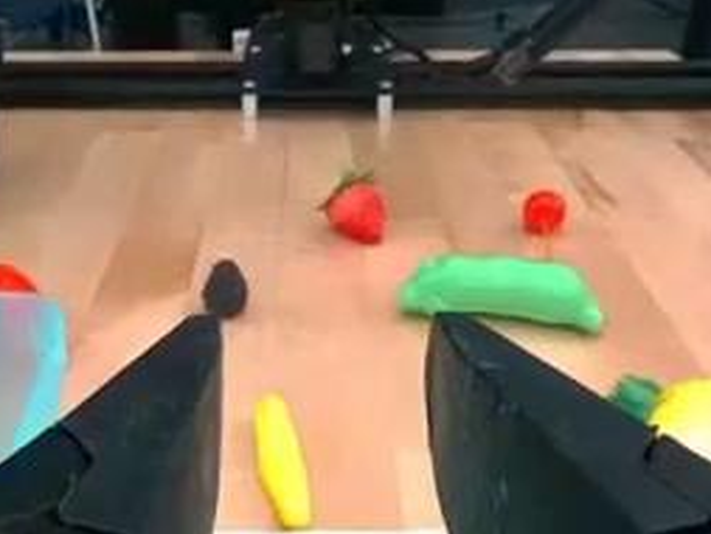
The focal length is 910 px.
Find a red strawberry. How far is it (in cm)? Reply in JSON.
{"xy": [355, 206], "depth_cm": 52.1}
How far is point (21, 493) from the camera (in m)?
0.06
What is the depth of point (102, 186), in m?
0.61
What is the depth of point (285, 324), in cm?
44.7
